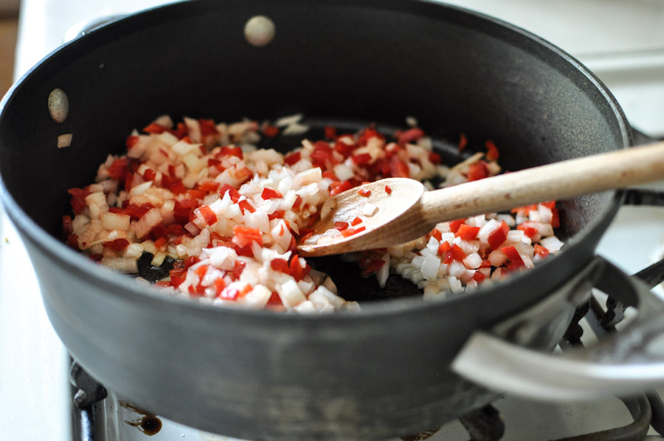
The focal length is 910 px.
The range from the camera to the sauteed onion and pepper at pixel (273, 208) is 39.9cm.
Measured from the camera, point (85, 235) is 40.9cm away.
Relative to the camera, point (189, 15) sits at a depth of 44.5cm.
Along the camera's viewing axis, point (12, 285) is 41.5cm out.
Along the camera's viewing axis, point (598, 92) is 38.1cm out.
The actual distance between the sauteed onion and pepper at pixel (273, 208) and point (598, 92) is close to 14.6cm.
